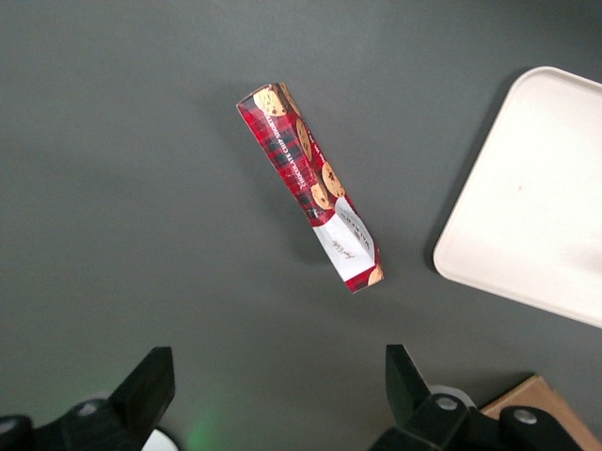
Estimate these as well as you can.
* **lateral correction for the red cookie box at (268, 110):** left
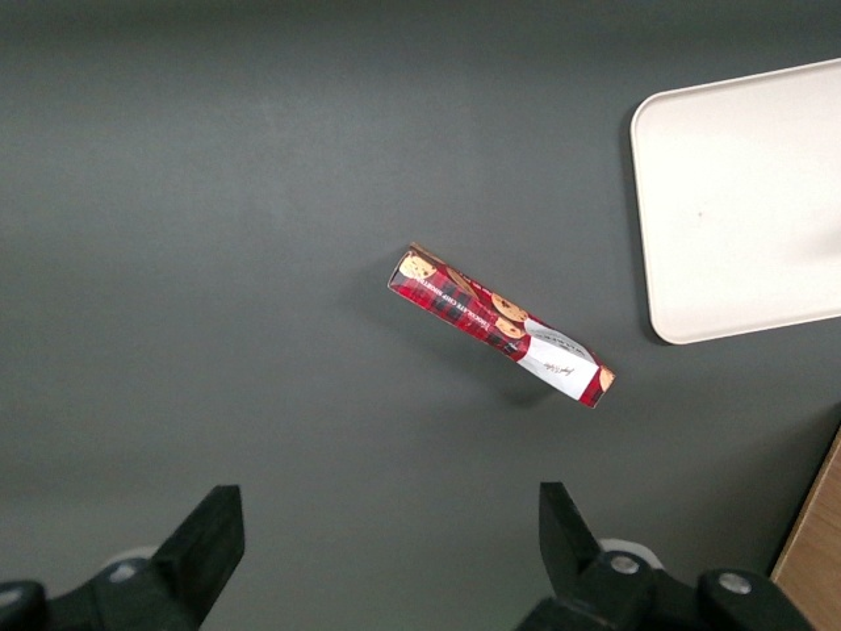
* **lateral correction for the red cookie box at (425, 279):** right
